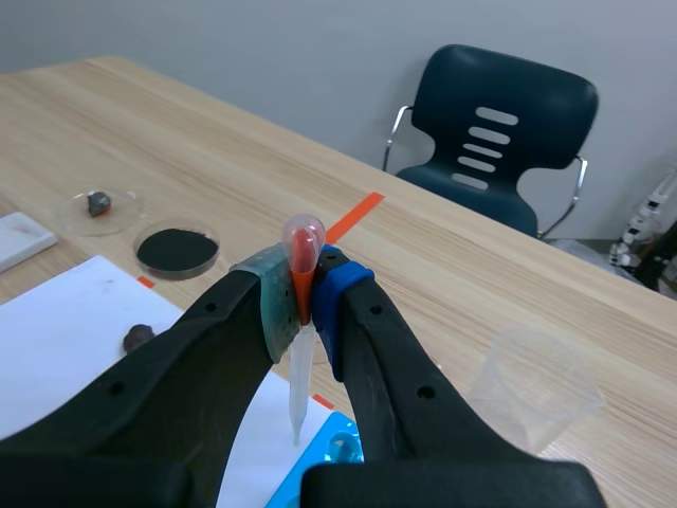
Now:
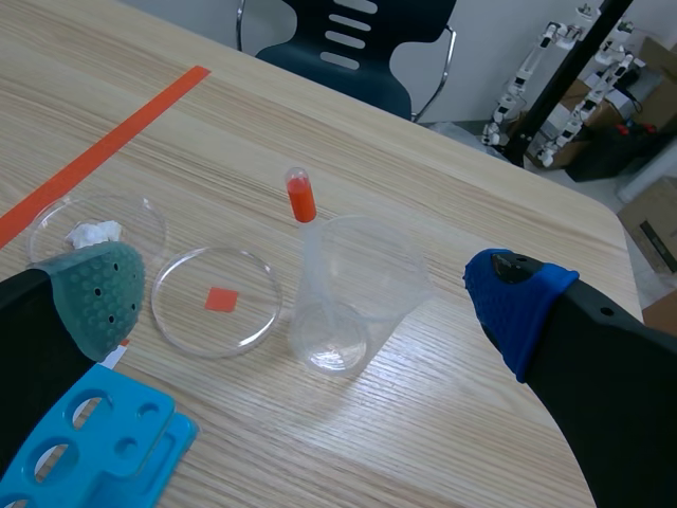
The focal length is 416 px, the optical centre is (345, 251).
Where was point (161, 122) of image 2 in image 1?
[350, 235]
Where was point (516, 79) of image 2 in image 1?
[649, 202]
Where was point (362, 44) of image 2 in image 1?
[492, 169]
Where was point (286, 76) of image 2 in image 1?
[443, 203]
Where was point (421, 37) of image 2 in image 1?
[550, 164]
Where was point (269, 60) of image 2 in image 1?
[407, 179]
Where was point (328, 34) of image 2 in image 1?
[461, 159]
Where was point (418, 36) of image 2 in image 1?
[547, 163]
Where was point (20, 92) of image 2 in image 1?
[257, 208]
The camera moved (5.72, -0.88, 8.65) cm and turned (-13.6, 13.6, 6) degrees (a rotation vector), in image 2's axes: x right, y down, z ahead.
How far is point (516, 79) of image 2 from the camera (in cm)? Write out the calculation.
Same point in image 1: (649, 202)
Lens distortion: small
Without the rotation = (649, 202) rotated by (13.6, -13.6, -6) degrees = (520, 85)
Disparity in y = 85 − 79 = 6 px, too small to triangulate
Depth by eye ≈ 155.6 cm
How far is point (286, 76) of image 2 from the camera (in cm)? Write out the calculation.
Same point in image 1: (443, 203)
Lens distortion: small
Without the rotation = (443, 203) rotated by (13.6, -13.6, -6) degrees = (334, 95)
Disparity in x = 334 − 286 = 48 px
Pixels from centre = 334 − 345 = -11 px
Depth = (focal length × move right − pixels from centre × move ahead) / disparity = (416 × 5.72 − (-11) × 8.65) / 48 = (2379.52 − (-95.15)) / 48 = 2474.67 / 48 = 51.6 cm
